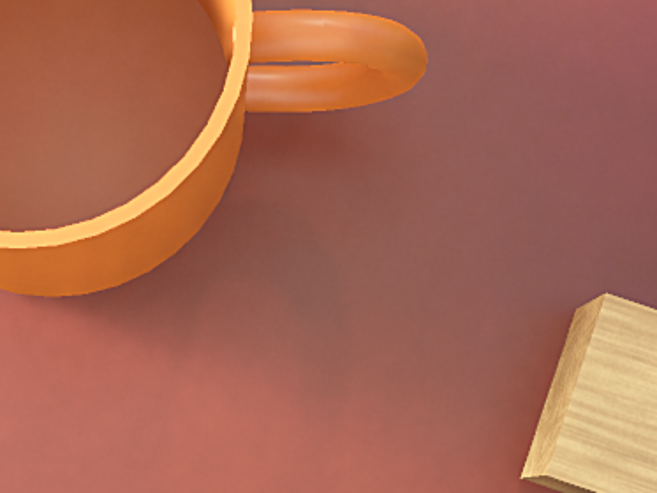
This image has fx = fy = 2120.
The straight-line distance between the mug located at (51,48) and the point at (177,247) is 5 cm.
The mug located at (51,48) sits 48 cm from the camera.
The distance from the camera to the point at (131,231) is 41 cm.
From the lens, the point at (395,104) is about 49 cm away.
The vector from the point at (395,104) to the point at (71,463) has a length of 11 cm.
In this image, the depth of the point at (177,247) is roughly 48 cm.
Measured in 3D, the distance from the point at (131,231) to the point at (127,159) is 7 cm.
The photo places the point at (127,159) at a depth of 48 cm.
